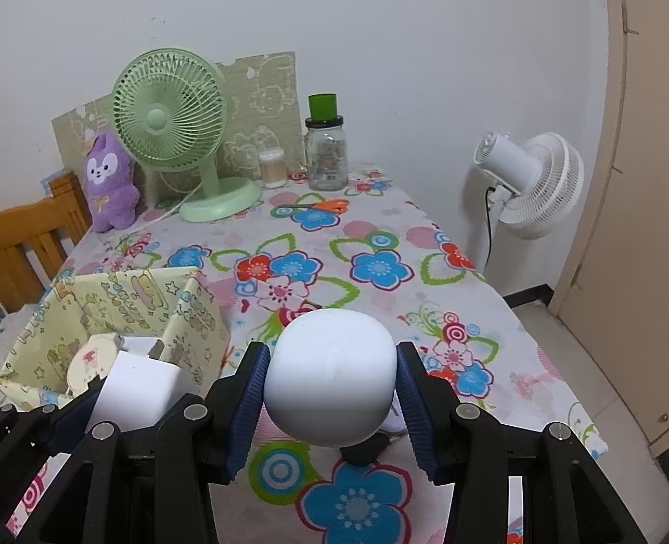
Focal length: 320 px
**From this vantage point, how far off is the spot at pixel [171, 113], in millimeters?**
Close to 389 millimeters.

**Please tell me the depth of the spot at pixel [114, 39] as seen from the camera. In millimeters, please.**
Estimated at 417 millimeters.

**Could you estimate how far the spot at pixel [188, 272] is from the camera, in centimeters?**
Looks like 27 centimeters.

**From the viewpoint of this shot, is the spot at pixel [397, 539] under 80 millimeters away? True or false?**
False.

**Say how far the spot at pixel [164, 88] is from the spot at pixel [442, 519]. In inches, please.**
Best guess: 23 inches.

